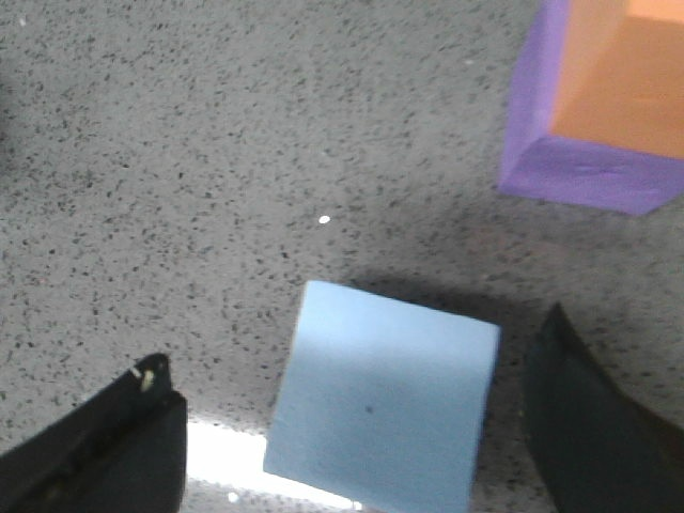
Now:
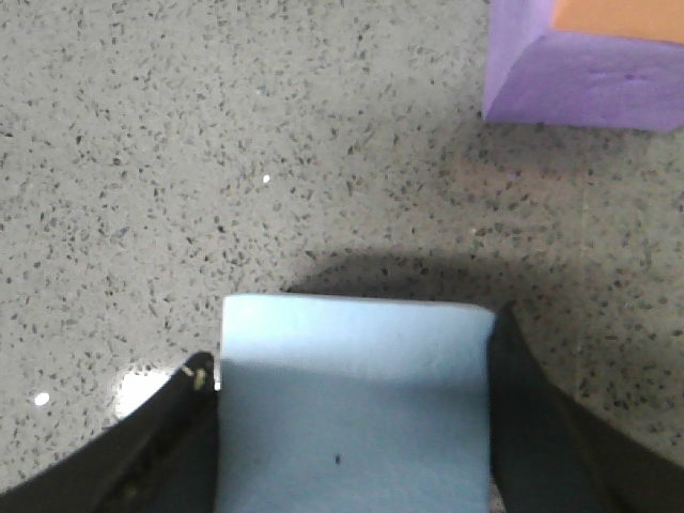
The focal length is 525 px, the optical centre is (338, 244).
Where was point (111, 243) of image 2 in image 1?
[197, 257]
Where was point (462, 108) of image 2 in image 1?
[481, 181]
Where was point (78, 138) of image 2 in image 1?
[180, 174]
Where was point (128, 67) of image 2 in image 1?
[225, 125]
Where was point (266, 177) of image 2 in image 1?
[324, 219]
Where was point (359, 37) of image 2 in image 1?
[405, 121]
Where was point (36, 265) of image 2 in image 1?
[134, 269]
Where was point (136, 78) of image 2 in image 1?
[230, 134]
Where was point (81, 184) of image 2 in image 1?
[178, 209]
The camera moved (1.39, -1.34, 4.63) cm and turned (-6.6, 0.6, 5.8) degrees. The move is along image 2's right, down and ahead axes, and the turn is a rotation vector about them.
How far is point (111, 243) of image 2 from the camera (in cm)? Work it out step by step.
Same point in image 1: (197, 257)
Lens distortion: small
Corrected for the turn = (197, 257) rotated by (6.6, -0.6, -5.8) degrees = (190, 211)
Parallax in x = 190 - 111 = 79 px
Pixels from centre = 190 - 338 = -148 px
Depth = (focal length · move right - pixels from centre · move ahead) / parallax = (525 · 1.39 - (-148) · 4.63) / 79 = (729.75 - (-685.24)) / 79 = 1414.99 / 79 = 17.9 cm
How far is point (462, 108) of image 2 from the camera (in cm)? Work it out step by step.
Same point in image 1: (481, 181)
Lens distortion: small
Corrected for the turn = (481, 181) rotated by (6.6, -0.6, -5.8) degrees = (468, 105)
Parallax in x = 468 - 462 = 6 px, too small to triangulate
Estimated depth ≈ 17.7 cm
